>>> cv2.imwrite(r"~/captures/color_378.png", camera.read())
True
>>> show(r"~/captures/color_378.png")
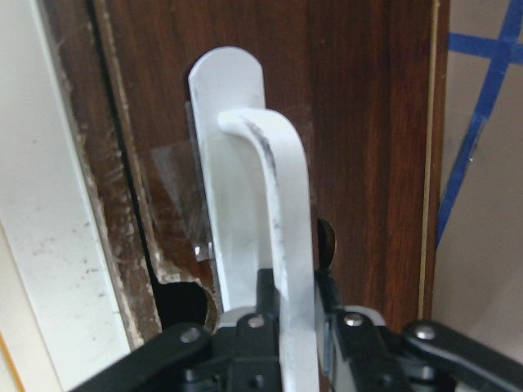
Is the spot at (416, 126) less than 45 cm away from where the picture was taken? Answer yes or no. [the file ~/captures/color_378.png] Yes
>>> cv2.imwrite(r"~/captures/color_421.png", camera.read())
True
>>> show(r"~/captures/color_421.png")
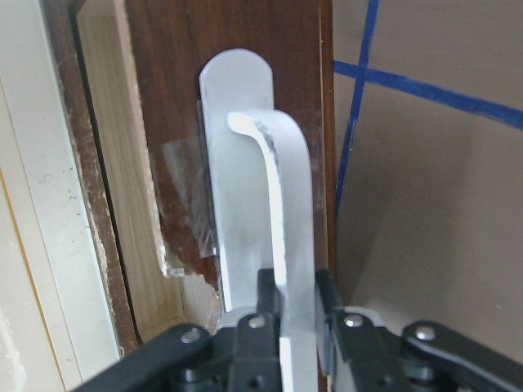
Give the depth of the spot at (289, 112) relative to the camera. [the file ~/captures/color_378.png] The camera sees the spot at (289, 112) at a depth of 16.9 cm.
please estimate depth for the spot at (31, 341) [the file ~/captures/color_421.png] From where the picture was taken, the spot at (31, 341) is about 24.4 cm away.
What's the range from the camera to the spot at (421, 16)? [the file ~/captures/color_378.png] Along the camera's viewing axis, the spot at (421, 16) is 20.4 cm out.
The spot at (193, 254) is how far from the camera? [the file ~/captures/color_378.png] The estimated depth of the spot at (193, 254) from the camera is 15.4 cm.
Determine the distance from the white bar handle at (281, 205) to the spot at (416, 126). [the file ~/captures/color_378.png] The real-world distance between the white bar handle at (281, 205) and the spot at (416, 126) is approximately 13.3 cm.
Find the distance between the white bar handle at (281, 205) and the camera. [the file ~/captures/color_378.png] The camera sees the white bar handle at (281, 205) at a depth of 12.8 cm.
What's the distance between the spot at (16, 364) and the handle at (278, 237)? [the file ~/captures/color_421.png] As the crow flies, the spot at (16, 364) to the handle at (278, 237) is 22.2 cm.
